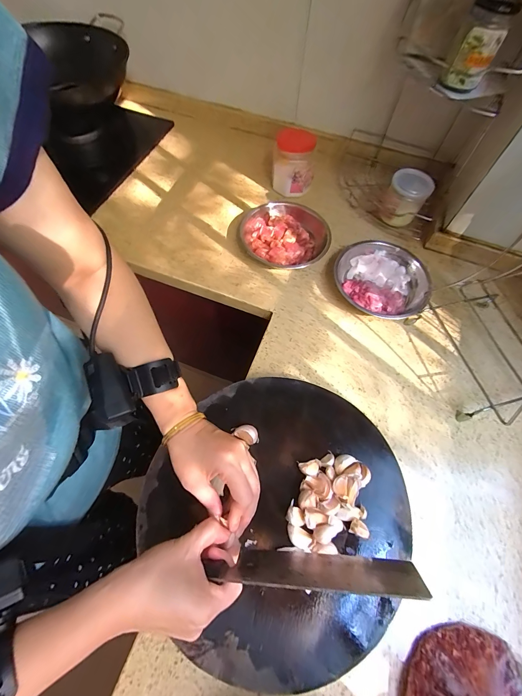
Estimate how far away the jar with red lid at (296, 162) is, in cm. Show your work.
Edge pixels: (297, 127), (289, 197)
Actual size ≈ 17.1 cm
Apparent size = √((297 - 289)² + (197 - 127)²) = 70 px
Focal length ≈ 290 px
Distance = focal length × actual size / apparent size = 290 × 17.1 / 70 = 70.8 cm
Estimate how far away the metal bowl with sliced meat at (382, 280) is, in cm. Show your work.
Edge pixels: (334, 280), (431, 280)
Actual size ≈ 20.2 cm
Apparent size = 431 - 334 = 97 px
Distance = focal length × actual size / apparent size = 290 × 20.2 / 97 = 60.4 cm
